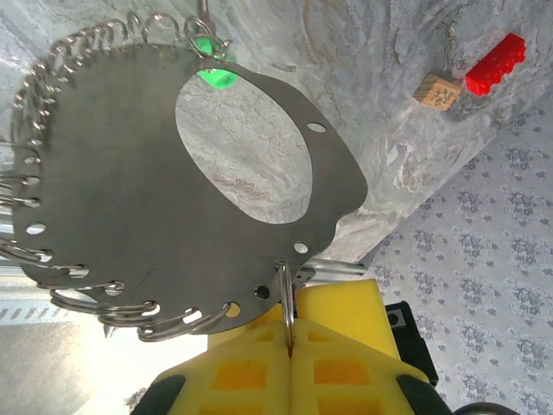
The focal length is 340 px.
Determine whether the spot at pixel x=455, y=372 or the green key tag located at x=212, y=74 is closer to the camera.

The green key tag located at x=212, y=74

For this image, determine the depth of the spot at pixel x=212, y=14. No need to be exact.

0.21 meters

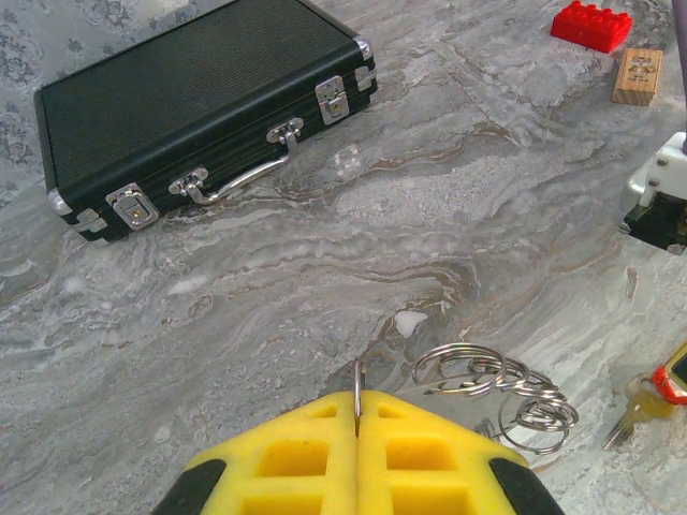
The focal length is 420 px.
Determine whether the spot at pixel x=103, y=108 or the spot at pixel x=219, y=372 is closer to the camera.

The spot at pixel x=219, y=372

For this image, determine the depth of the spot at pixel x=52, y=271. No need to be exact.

0.37 meters

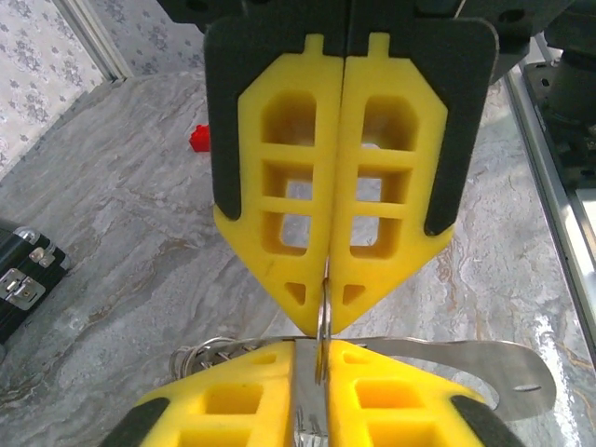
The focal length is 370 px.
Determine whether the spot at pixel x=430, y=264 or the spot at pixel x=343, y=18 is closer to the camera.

The spot at pixel x=343, y=18

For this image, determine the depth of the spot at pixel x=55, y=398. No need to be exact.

0.30 meters

